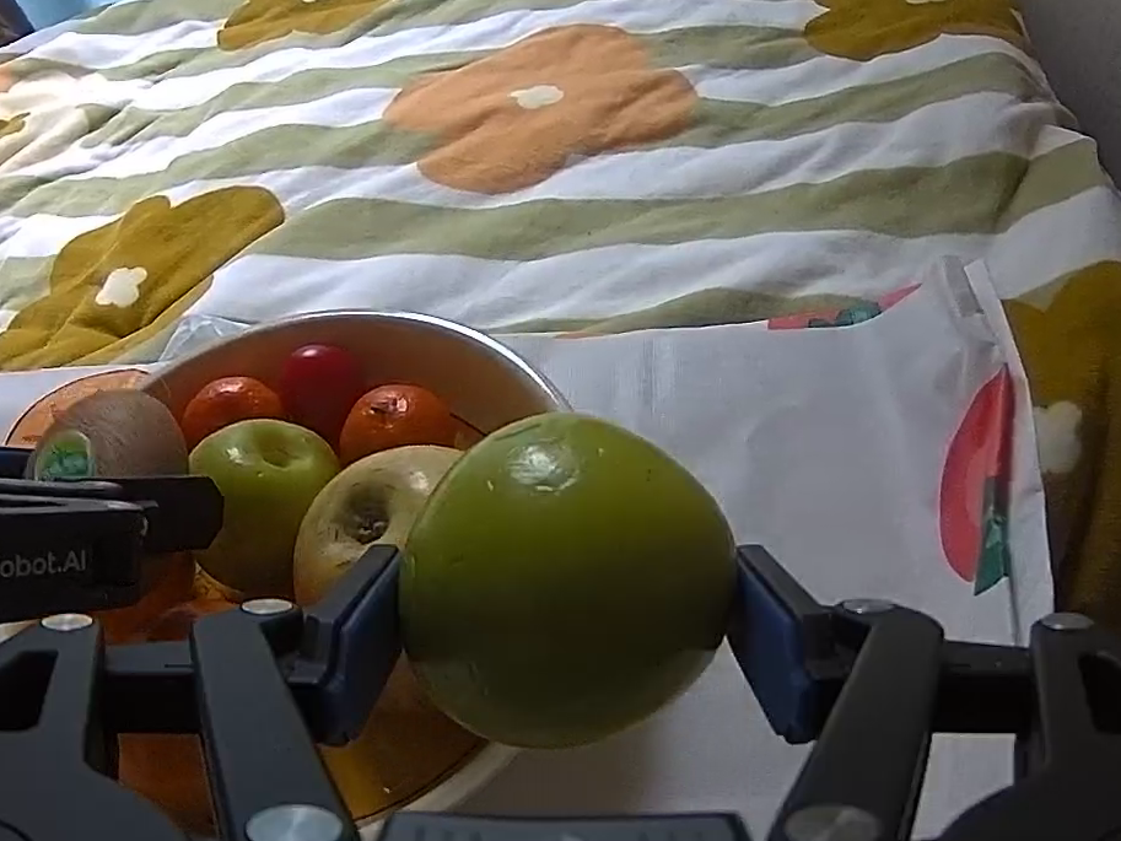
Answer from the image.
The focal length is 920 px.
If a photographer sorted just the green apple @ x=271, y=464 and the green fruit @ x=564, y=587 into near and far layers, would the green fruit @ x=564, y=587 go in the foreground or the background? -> The foreground
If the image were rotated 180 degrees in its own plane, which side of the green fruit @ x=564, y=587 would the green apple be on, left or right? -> Right
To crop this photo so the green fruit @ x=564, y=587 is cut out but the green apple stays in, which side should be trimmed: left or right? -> Right
